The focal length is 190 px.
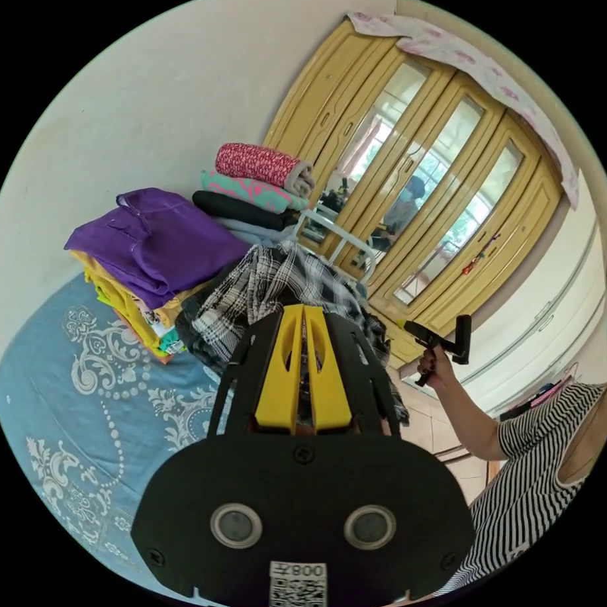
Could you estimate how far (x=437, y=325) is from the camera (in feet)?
3.646

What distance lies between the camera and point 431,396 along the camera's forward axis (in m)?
1.486

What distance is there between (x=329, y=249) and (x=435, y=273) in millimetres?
664

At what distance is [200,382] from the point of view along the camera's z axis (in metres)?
0.351

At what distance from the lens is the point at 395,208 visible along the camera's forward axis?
0.828 metres

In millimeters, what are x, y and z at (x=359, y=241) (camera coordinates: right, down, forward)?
(261, -294, 830)

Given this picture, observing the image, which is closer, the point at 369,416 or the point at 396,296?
the point at 369,416

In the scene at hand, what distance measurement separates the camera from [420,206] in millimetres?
779

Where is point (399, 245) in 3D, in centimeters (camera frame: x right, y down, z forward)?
(51.9, -31.6, 90.9)

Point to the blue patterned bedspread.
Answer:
[83, 387]

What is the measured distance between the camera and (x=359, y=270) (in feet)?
3.476

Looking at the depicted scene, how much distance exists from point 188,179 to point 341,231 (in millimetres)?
715

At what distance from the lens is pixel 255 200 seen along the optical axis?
55.0cm

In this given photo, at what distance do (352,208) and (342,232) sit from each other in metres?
0.166

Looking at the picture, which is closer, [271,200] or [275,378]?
[275,378]

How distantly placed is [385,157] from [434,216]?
1.239 feet

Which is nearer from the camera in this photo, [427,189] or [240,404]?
[240,404]

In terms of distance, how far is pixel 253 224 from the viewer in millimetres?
615
